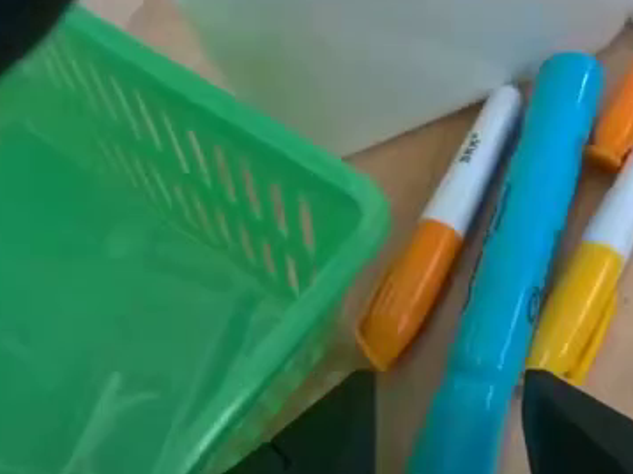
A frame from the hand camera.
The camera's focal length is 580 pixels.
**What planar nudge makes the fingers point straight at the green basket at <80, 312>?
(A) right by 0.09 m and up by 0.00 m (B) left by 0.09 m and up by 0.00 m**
(B) left by 0.09 m and up by 0.00 m

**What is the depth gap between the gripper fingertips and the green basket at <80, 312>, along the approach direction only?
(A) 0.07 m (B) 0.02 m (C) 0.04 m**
(C) 0.04 m

